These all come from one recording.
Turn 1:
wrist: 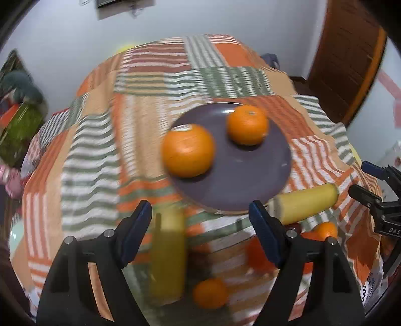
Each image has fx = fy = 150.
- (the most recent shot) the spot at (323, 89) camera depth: 1316 mm.
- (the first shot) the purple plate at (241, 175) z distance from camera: 201 mm.
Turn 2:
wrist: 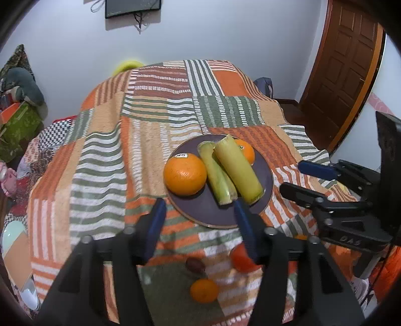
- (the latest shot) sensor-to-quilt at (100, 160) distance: 267 mm.
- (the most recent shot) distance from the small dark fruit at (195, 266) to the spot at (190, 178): 119 mm.
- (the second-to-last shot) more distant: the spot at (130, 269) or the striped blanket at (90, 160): The striped blanket at (90, 160).
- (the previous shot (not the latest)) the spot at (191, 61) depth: 378 mm.
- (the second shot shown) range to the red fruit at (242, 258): 153 mm.
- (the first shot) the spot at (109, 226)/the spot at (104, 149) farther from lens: The spot at (104, 149).
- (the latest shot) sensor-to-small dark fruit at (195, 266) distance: 160 mm.
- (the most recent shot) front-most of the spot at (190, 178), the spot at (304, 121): The spot at (190, 178).
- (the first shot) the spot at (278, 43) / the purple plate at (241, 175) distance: 1729 mm.
